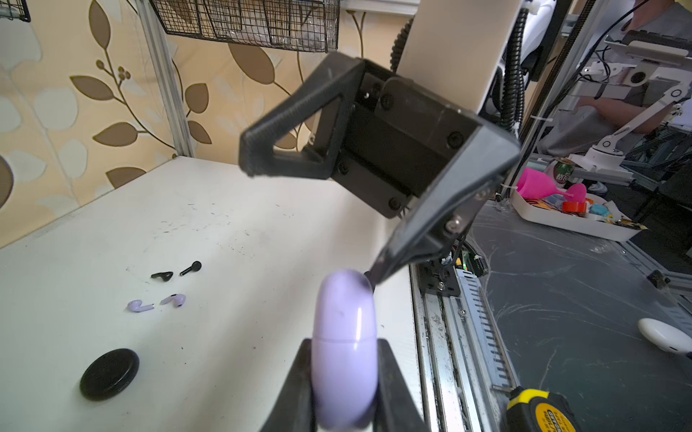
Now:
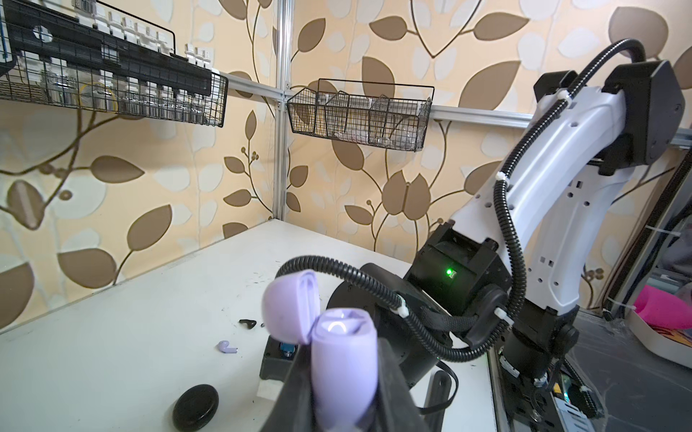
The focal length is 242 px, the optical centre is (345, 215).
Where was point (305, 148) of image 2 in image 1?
[196, 59]
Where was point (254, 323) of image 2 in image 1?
[170, 274]
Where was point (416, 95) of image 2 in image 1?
out of view
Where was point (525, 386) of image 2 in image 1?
[435, 266]
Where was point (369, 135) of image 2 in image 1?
[271, 33]
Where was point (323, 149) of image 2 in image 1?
[221, 59]
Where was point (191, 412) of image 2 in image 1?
[105, 379]
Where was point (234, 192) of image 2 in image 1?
[108, 127]
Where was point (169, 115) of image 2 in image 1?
out of view
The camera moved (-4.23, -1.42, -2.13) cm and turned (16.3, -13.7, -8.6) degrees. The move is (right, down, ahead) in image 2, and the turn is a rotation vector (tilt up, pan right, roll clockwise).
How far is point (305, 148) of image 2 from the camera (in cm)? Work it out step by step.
In image 1: (196, 59)
Lens distortion: small, but non-square pixels can throw off triangulation
Depth ~ 86.5 cm
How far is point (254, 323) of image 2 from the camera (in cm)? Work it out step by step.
In image 1: (170, 274)
Lens distortion: small, but non-square pixels can throw off triangulation
Depth ~ 43.5 cm
